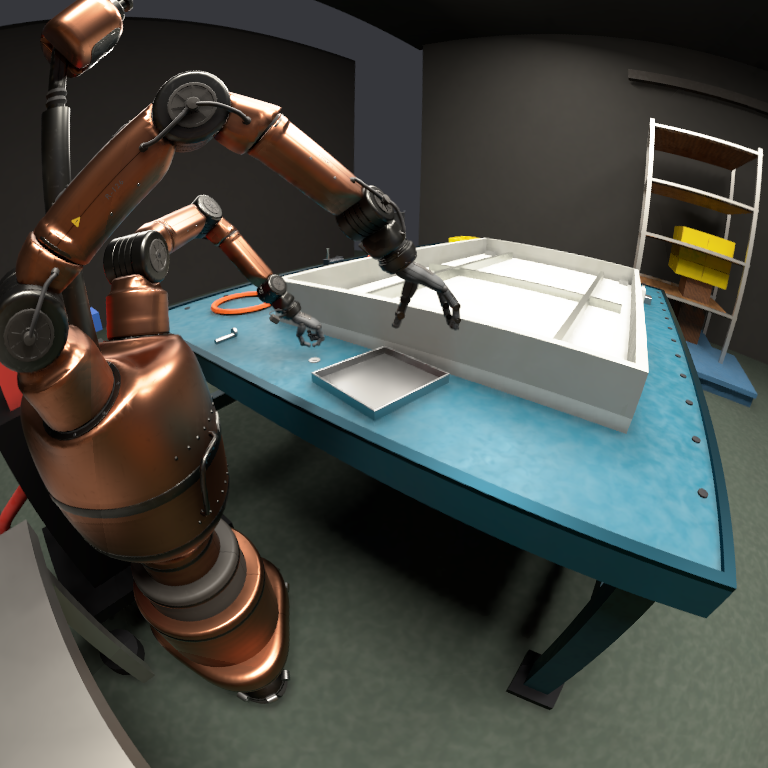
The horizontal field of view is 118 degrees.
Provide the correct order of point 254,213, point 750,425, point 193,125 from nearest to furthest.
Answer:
1. point 193,125
2. point 750,425
3. point 254,213

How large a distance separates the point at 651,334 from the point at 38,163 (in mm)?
6077

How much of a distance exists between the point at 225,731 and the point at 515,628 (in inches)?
43.22

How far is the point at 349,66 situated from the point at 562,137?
4.636m

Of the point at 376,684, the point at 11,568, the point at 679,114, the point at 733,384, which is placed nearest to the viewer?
the point at 11,568

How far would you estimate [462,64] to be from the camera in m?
4.532

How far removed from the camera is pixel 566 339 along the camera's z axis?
3.895ft

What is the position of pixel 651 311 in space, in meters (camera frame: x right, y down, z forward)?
(1.671, -0.453, 1.889)

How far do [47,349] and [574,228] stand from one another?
6.029 m

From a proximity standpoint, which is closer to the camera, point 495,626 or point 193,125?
point 193,125

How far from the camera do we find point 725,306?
3733 millimetres

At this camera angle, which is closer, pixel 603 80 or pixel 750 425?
pixel 750 425

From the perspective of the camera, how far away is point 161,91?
269mm

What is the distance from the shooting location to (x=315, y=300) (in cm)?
129.9

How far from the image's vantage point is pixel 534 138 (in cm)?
454.1

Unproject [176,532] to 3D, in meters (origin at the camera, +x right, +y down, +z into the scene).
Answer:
(-0.365, 0.261, 0.552)

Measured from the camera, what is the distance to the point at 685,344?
4.526 feet

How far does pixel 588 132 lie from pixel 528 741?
635.1 cm

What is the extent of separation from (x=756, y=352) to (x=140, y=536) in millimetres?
6759

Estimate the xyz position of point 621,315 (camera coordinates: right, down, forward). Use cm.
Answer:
(118.1, -34.1, 157.8)

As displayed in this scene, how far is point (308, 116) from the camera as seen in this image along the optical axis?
218.93 inches

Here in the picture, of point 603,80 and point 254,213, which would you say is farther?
point 254,213

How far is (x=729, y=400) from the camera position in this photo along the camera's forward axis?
2599 mm
